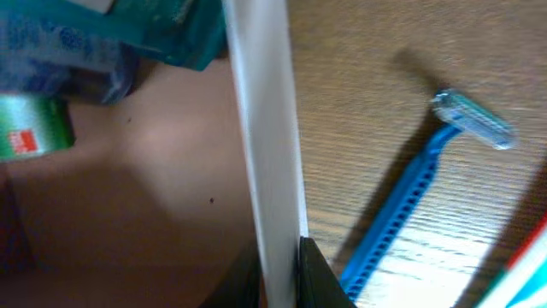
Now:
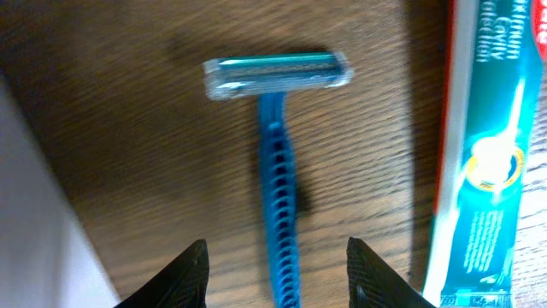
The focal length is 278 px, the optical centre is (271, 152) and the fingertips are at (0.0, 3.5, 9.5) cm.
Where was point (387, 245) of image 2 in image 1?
[449, 278]
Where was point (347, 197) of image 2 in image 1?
[442, 228]
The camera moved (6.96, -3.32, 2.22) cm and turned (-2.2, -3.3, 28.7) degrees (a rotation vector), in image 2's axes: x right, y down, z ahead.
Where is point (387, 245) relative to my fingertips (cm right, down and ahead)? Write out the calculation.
Match in image 1: (449, 278)
Lens distortion: small
Corrected for the turn = (449, 278) rotated by (2.2, 3.3, -28.7) degrees = (508, 163)
Disparity in x = 508 - 387 = 121 px
Pixels from centre = 508 - 271 = 237 px
Depth = (focal length × move right - pixels from centre × move ahead) / disparity = (278 × 6.96 - 237 × 2.22) / 121 = (1934.88 - 526.14) / 121 = 1408.74 / 121 = 11.6 cm
Right of the camera = (x - centre x) × depth / focal length = (387 - 271) × 11.6 / 278 = 4.8 cm
Down from the camera = (y - centre y) × depth / focal length = (245 - 152) × 11.6 / 278 = 3.9 cm
Offset = (right, down, depth) - fingertips = (4.8, 3.9, 11.6) - (0.0, 3.5, 9.5) = (4.8, 0.4, 2.1) cm
If I closed now, would that point be between the fingertips? no
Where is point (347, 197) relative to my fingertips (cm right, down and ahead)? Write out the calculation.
Match in image 1: (442, 228)
Lens distortion: small
Corrected for the turn = (442, 228) rotated by (2.2, 3.3, -28.7) degrees = (477, 122)
Disparity in x = 477 - 347 = 130 px
Pixels from centre = 477 - 271 = 206 px
Depth = (focal length × move right - pixels from centre × move ahead) / disparity = (278 × 6.96 - 206 × 2.22) / 130 = (1934.88 - 457.32) / 130 = 1477.56 / 130 = 11.4 cm
Right of the camera = (x - centre x) × depth / focal length = (347 - 271) × 11.4 / 278 = 3.1 cm
Down from the camera = (y - centre y) × depth / focal length = (197 - 152) × 11.4 / 278 = 1.8 cm
Offset = (right, down, depth) - fingertips = (3.1, 1.8, 11.4) - (0.0, 3.5, 9.5) = (3.1, -1.7, 1.9) cm
If I closed now, would that point be between the fingertips? no
